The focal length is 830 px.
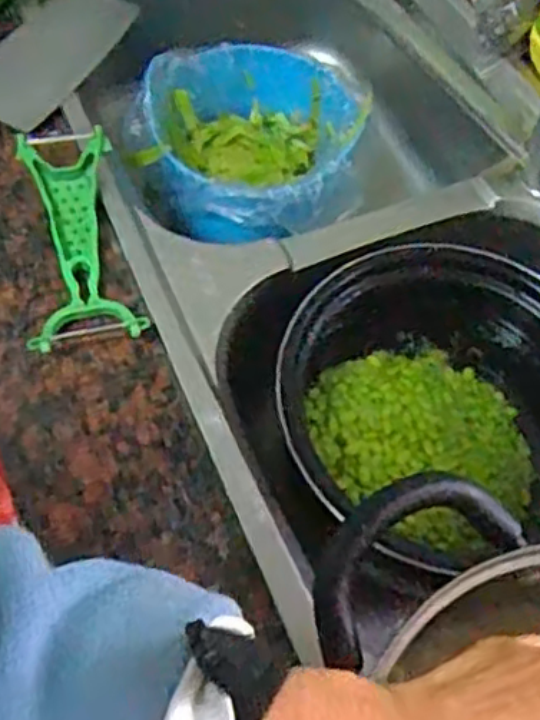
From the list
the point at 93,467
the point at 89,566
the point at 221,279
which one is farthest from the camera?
the point at 221,279

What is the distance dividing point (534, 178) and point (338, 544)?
1.296 ft

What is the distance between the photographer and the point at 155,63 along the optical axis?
2.410ft

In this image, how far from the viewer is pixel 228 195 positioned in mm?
695

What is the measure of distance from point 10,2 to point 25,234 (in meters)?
0.289

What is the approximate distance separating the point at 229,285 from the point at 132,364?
9.2 centimetres

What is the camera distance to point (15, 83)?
68.7cm

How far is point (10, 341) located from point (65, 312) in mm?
42

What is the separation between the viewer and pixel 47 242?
0.596 meters

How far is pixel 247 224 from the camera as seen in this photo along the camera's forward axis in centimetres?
71.8

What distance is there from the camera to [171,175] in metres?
0.711

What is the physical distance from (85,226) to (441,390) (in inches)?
12.09

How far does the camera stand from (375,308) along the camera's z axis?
0.624m

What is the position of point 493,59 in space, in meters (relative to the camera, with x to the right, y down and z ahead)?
(0.201, -0.270, 0.707)

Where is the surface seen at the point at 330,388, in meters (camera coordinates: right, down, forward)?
(0.048, 0.021, 0.661)

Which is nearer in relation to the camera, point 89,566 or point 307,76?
point 89,566

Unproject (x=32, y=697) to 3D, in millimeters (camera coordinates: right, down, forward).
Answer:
(-66, 93, 251)

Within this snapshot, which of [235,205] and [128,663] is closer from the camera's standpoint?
[128,663]

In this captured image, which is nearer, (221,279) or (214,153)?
(221,279)

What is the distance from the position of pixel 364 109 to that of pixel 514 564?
470 mm

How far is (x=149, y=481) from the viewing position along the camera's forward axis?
0.517 metres

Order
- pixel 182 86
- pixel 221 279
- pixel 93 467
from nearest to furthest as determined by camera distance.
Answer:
pixel 93 467
pixel 221 279
pixel 182 86

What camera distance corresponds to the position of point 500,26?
0.683m
